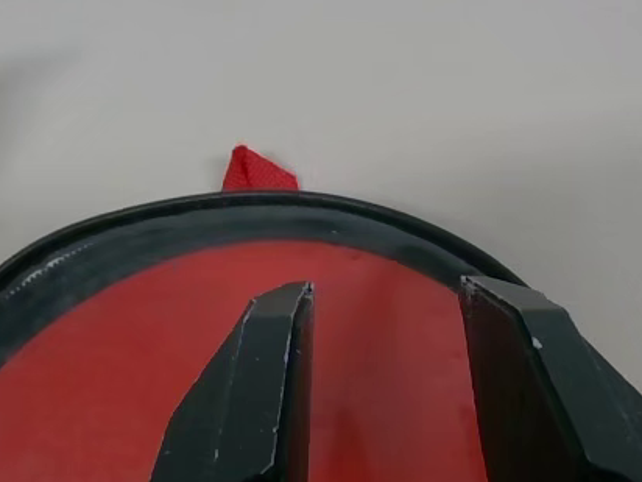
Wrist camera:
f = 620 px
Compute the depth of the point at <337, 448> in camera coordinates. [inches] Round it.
About 4 inches
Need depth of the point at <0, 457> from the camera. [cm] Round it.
About 13 centimetres
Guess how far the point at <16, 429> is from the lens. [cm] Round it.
About 13 centimetres
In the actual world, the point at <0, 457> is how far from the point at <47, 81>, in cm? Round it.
About 14 centimetres
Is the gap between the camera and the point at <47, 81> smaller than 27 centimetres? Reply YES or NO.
YES
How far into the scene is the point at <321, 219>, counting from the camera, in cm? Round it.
About 15 centimetres
